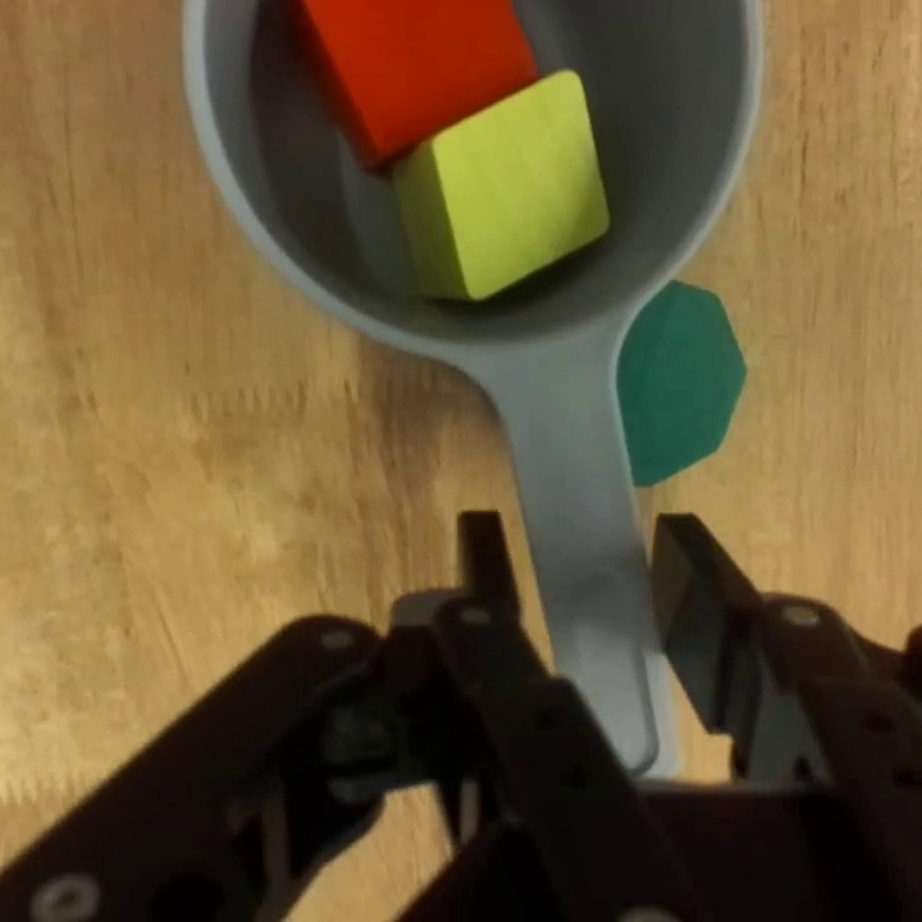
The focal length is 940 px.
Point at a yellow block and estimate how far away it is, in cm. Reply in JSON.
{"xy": [500, 194], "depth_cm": 15.8}
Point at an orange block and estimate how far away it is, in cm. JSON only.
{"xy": [420, 59], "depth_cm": 15.9}
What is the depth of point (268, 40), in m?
0.184
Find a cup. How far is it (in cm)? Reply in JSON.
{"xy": [665, 55], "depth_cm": 16.3}
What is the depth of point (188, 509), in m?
0.203
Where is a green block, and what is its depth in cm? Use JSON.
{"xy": [681, 366], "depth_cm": 16.5}
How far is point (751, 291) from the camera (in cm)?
21.1
